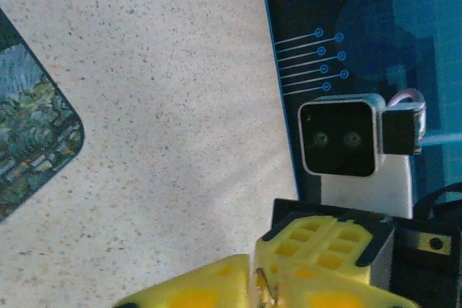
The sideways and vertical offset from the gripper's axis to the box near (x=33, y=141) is 0.09m left and 0.02m up.
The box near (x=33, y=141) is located 0.10m from the end effector's fingertips.
